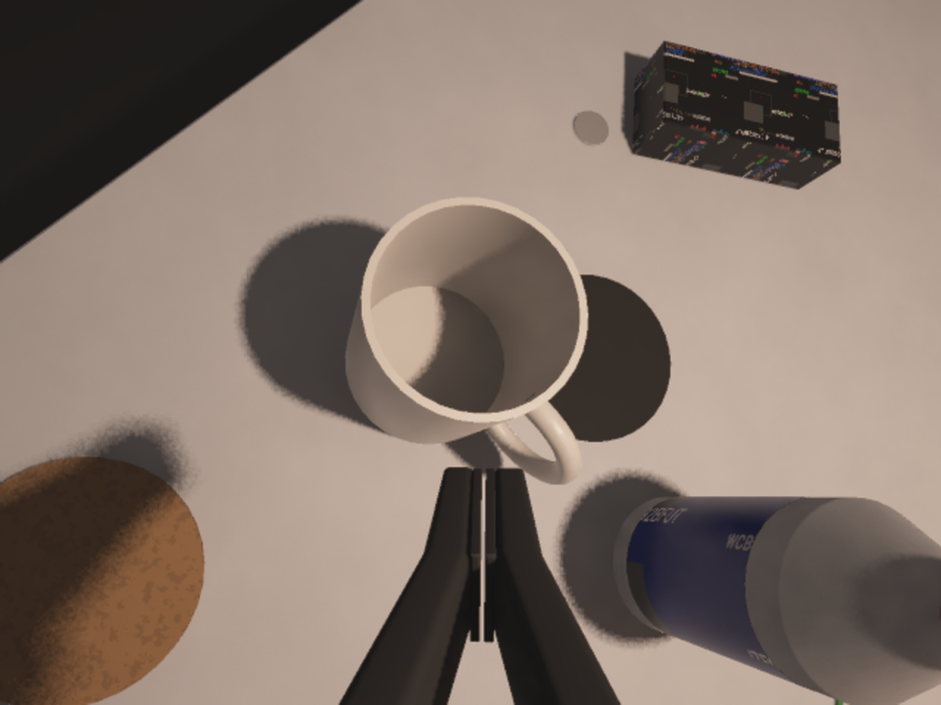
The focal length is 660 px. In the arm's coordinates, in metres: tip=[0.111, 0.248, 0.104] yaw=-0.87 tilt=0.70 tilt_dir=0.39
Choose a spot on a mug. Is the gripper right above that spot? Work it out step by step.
Mug: at (469, 331)
Where the gripper would land if lowered vertically: (382, 500)
Gap right in the image ≈ 0.040 m
Gap up in the image ≈ 0.086 m
Image right, in the arm's axes = (cos(yaw), sin(yaw)) = (cos(-0.87), sin(-0.87)) = (0.645, -0.764)
Image up, in the arm's axes = (-sin(yaw), cos(yaw)) = (0.764, 0.645)
Move = gap right · image right + gap up · image up = 0.040 · (0.645, -0.764) + 0.086 · (0.764, 0.645) = (0.092, 0.025) m
Goal = tip + move = (0.111, 0.248) + (0.092, 0.025) = (0.203, 0.273) m
Length of the move = √(0.092² + 0.025²) = 0.095 m
Lined up (within 0.02 m)? 0.095 ≥ 0.02, so no
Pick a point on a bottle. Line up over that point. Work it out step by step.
Bottle: at (791, 589)
Where the gripper would land if lowered vertically: (382, 500)
Gap right in the image ≈ 0.119 m
Gap up in the image ≈ -0.025 m
Image right, in the arm's axes = (cos(yaw), sin(yaw)) = (cos(-0.87), sin(-0.87)) = (0.645, -0.764)
Image up, in the arm's axes = (-sin(yaw), cos(yaw)) = (0.764, 0.645)
Move = gap right · image right + gap up · image up = 0.119 · (0.645, -0.764) + (-0.025) · (0.764, 0.645) = (0.058, -0.107) m
Goal = tip + move = (0.111, 0.248) + (0.058, -0.107) = (0.169, 0.141) m
Length of the move = √(0.058² + (-0.107)²) = 0.122 m
Lined up already (within 0.02 m)? 0.122 ≥ 0.02, so no
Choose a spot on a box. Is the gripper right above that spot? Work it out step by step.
Box: at (735, 118)
Where the gripper would land if lowered vertically: (382, 500)
Gap right in the image ≈ 0.180 m
Gap up in the image ≈ 0.210 m
Image right, in the arm's axes = (cos(yaw), sin(yaw)) = (cos(-0.87), sin(-0.87)) = (0.645, -0.764)
Image up, in the arm's axes = (-sin(yaw), cos(yaw)) = (0.764, 0.645)
Move = gap right · image right + gap up · image up = 0.180 · (0.645, -0.764) + 0.210 · (0.764, 0.645) = (0.277, -0.002) m
Goal = tip + move = (0.111, 0.248) + (0.277, -0.002) = (0.388, 0.246) m
Length of the move = √(0.277² + (-0.002)²) = 0.277 m
Lined up (within 0.02 m)? 0.277 ≥ 0.02, so no
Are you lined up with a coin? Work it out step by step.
Coin: at (590, 128)
Where the gripper would land if lowered vertically: (382, 500)
Gap right in the image ≈ 0.109 m
Gap up in the image ≈ 0.213 m
Image right, in the arm's axes = (cos(yaw), sin(yaw)) = (cos(-0.87), sin(-0.87)) = (0.645, -0.764)
Image up, in the arm's axes = (-sin(yaw), cos(yaw)) = (0.764, 0.645)
Move = gap right · image right + gap up · image up = 0.109 · (0.645, -0.764) + 0.213 · (0.764, 0.645) = (0.233, 0.054) m
Goal = tip + move = (0.111, 0.248) + (0.233, 0.054) = (0.344, 0.302) m
Length of the move = √(0.233² + 0.054²) = 0.239 m
Lined up (within 0.02 m)? 0.239 ≥ 0.02, so no
